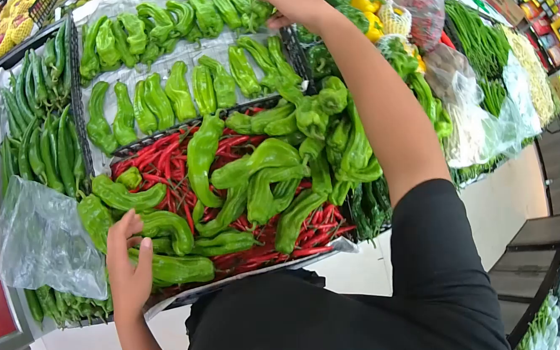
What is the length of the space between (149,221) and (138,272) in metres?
0.12

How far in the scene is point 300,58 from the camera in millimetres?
548

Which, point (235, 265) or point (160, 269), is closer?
point (160, 269)

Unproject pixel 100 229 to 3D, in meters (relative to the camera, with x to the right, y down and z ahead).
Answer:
(-0.309, 0.093, 0.363)

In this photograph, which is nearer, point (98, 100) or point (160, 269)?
point (160, 269)

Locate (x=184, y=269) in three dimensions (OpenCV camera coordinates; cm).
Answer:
(-17.4, 17.4, 42.9)

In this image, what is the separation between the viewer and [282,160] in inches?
16.99

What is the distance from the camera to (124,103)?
477 mm

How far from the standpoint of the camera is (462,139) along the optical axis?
1.754 feet

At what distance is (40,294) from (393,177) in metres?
0.69

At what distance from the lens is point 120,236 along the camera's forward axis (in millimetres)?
299

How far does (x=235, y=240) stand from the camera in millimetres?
440

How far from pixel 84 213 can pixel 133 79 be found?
34.2cm

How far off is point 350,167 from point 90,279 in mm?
518

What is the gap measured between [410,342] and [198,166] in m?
0.38

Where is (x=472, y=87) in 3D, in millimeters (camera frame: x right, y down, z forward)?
(495, -227, 494)

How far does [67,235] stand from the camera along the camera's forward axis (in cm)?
36.8

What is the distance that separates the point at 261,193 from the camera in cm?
42.2

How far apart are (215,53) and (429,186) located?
551 mm

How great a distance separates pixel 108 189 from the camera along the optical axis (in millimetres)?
389
